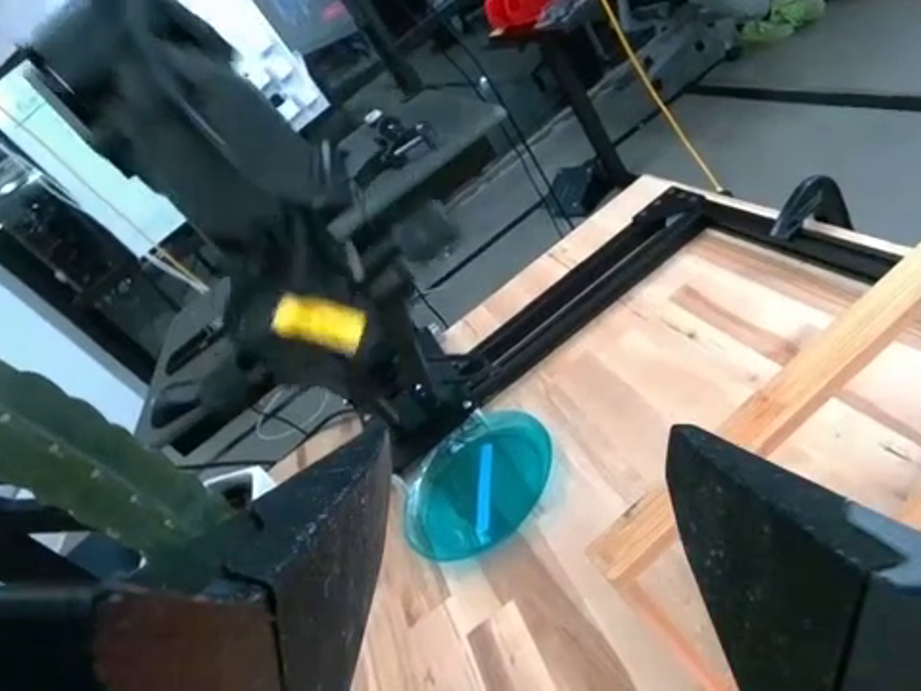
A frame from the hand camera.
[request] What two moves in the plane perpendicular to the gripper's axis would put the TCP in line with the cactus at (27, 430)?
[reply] left by 12.0 inches and down by 5.5 inches
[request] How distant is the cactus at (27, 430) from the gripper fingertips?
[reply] 16.8 inches
